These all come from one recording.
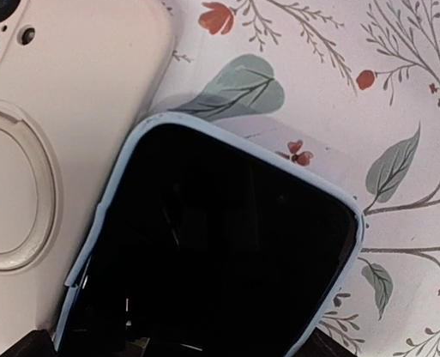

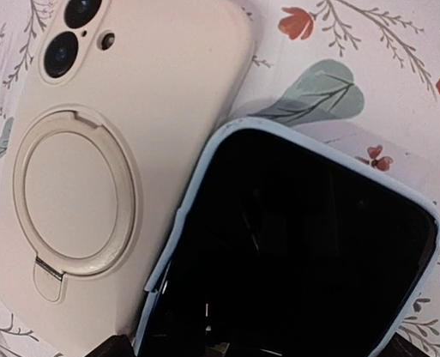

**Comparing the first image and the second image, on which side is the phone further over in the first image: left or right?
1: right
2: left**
2

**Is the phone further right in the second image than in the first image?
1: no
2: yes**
2

